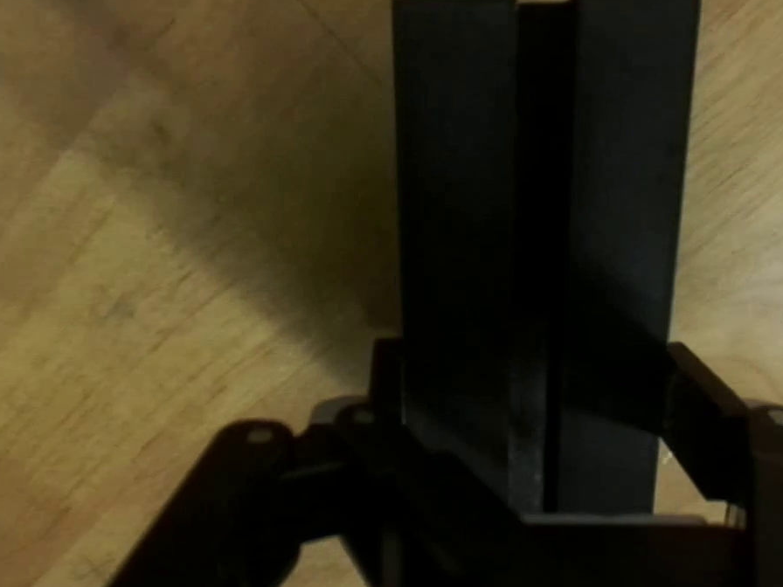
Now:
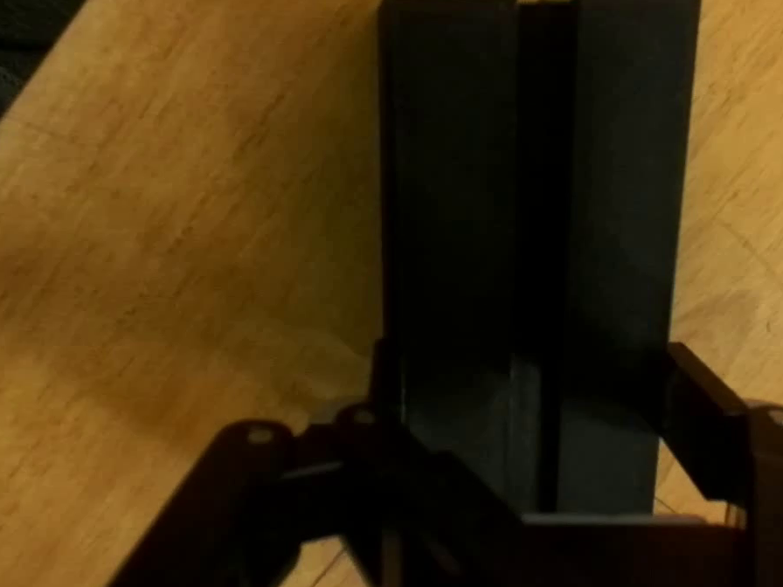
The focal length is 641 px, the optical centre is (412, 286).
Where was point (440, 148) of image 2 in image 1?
moved
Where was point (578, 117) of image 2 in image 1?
moved
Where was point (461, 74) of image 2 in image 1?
moved
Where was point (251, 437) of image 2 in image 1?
on the gripper
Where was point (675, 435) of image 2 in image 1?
on the gripper
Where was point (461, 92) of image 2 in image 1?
moved
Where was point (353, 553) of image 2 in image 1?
on the gripper
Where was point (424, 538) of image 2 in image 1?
on the gripper
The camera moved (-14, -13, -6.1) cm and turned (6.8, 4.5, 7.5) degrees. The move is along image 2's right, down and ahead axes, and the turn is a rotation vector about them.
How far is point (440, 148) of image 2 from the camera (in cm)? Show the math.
In image 1: it moved, so can't triangulate
Depth ~ 13.8 cm
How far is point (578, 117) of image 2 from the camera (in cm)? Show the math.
In image 1: it moved, so can't triangulate
Depth ~ 13.7 cm
